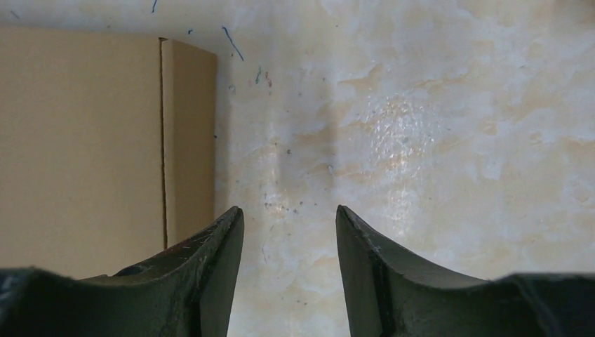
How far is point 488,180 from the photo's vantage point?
7.79 inches

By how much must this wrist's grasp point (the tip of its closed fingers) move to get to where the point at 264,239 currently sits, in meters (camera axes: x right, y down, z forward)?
(-0.021, 0.031, 0.076)

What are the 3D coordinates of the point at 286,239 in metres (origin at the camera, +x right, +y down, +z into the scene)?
(-0.008, 0.051, 0.223)

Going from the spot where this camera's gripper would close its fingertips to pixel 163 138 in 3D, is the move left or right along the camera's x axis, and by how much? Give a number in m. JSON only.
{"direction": "left", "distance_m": 0.063}

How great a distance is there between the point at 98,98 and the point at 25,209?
0.259 ft

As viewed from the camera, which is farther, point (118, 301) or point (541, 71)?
point (541, 71)

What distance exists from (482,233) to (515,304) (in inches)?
7.97

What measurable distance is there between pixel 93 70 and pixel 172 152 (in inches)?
2.08

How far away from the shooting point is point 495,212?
0.663ft

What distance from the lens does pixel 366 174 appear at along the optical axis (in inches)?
8.09

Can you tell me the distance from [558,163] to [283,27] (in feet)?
0.639

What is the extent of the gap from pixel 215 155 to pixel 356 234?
0.138 m

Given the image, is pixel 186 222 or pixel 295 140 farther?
pixel 295 140

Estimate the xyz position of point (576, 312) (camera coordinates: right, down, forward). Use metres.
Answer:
(0.029, 0.015, 0.031)

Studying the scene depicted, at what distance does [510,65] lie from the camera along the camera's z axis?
0.594ft

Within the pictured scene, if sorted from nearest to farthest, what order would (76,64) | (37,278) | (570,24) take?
(37,278) < (76,64) < (570,24)

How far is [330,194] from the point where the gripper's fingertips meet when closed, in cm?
6.8

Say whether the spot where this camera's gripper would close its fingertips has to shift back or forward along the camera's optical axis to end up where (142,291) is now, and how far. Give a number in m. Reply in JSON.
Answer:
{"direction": "back", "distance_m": 0.100}

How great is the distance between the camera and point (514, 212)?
0.659 feet

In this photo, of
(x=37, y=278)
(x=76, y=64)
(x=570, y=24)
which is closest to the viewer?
(x=37, y=278)

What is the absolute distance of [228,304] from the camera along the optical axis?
11.4cm

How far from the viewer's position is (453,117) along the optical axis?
0.191 metres

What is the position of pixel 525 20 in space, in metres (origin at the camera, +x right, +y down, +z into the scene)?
(0.133, -0.087, 0.175)

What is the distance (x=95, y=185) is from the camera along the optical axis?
0.157 metres

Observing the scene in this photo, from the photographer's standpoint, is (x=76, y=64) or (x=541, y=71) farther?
(x=541, y=71)

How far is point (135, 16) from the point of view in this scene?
19.7cm

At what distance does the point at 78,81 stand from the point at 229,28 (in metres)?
0.092
